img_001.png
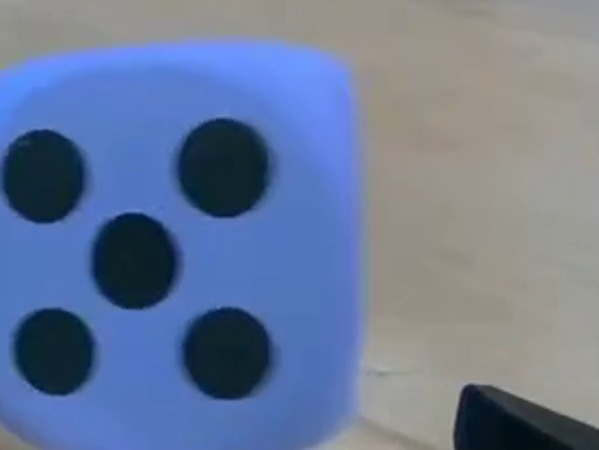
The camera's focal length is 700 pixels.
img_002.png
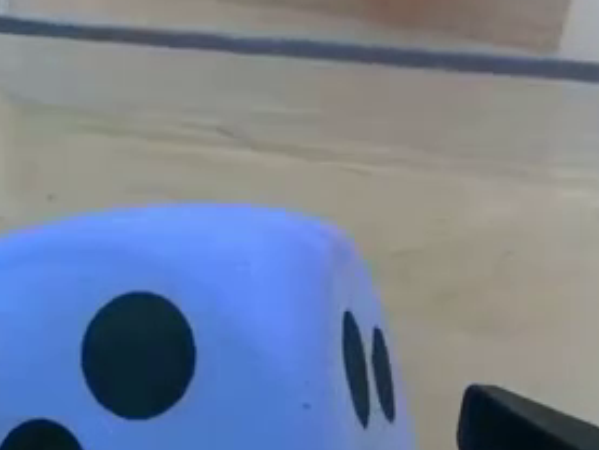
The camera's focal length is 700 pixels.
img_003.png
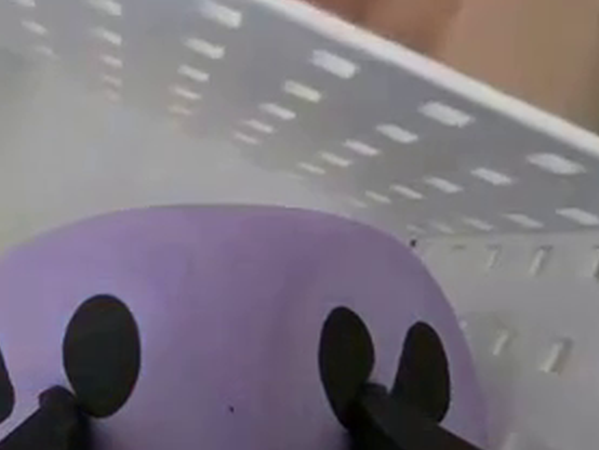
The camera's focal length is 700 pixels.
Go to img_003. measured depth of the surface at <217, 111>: 17.9 cm
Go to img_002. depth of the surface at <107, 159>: 17.8 cm
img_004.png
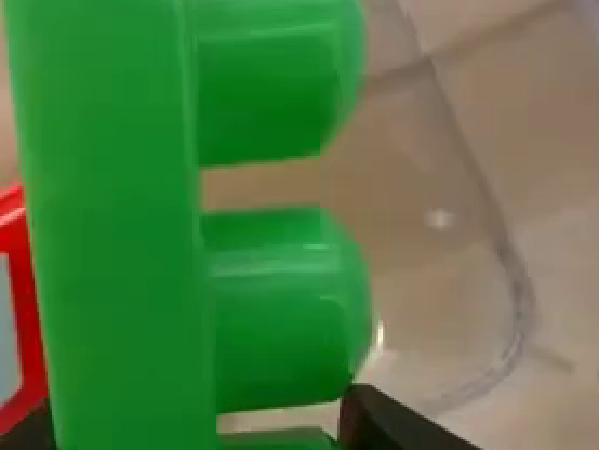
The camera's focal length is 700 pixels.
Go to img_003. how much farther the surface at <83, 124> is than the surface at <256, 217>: 10.8 cm
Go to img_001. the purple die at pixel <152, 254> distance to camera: 12.2 cm
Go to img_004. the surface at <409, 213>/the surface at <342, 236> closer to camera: The surface at <342, 236>
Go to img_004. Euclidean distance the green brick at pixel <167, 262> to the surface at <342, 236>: 2.8 cm
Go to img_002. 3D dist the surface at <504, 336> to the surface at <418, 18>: 7.7 cm
